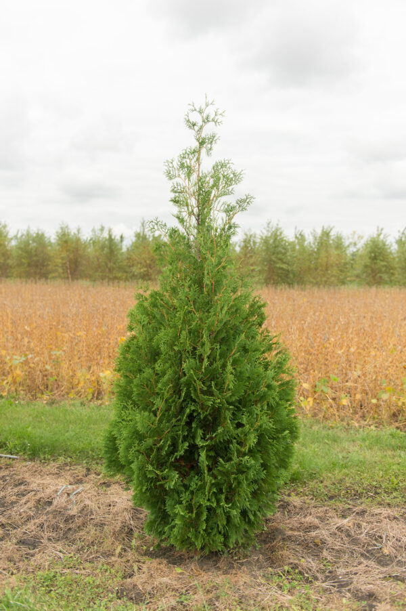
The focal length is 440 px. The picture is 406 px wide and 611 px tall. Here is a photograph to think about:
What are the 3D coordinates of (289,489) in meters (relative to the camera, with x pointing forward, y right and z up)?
(3.88, 0.76, -1.61)

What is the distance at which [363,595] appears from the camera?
8.34 feet

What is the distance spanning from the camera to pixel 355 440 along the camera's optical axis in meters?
5.26

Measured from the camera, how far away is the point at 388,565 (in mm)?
2818

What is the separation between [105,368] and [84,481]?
11.2 feet

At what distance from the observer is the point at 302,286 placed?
2364cm

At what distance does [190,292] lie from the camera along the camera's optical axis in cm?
269

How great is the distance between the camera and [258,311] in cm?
303

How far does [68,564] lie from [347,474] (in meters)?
2.56

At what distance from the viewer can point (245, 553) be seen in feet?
9.52

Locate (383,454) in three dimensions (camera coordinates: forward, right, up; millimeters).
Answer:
(4672, 1904, -1568)

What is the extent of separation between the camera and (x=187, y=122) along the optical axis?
10.4ft

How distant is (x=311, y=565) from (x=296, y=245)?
2409 centimetres

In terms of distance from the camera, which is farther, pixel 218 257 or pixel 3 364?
pixel 3 364

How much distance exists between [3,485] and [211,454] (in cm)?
238

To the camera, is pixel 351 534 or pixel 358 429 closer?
pixel 351 534

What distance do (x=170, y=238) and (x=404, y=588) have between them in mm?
2529

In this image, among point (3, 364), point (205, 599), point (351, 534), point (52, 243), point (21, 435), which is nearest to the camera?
point (205, 599)

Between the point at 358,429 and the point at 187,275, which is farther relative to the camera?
the point at 358,429

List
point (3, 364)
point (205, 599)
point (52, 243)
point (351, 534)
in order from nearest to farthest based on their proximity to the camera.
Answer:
point (205, 599) → point (351, 534) → point (3, 364) → point (52, 243)

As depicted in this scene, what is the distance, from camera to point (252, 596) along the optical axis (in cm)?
248

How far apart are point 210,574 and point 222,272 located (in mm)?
1844

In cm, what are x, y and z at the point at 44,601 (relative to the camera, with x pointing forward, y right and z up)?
(246, -88, -164)
